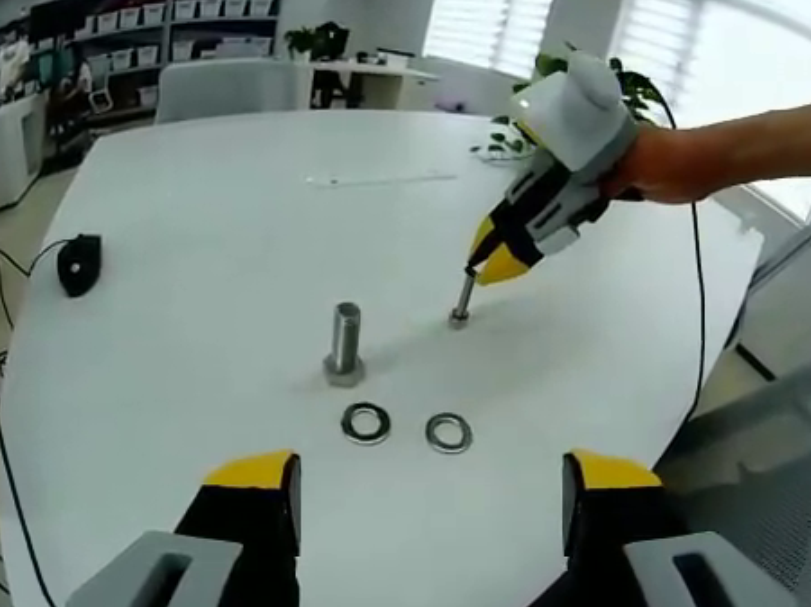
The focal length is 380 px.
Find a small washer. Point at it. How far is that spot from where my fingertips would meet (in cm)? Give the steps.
Where the fingertips would meet: at (431, 469), depth ≈ 11.6 cm
Small washer: at (379, 413), depth ≈ 27.5 cm
Ahead = object depth - fingertip depth = 27.5 - 11.6 = 15.9 cm
Right of the fingertips ≈ -3.4 cm
Down from the fingertips ≈ 3.3 cm
Straight-line distance = √(ahead² + right² + down²) = √(15.9² + (-3.4)² + 3.3²) = 16.6 cm
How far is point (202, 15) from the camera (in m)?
2.948
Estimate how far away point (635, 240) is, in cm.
68.6
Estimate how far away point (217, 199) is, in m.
0.500
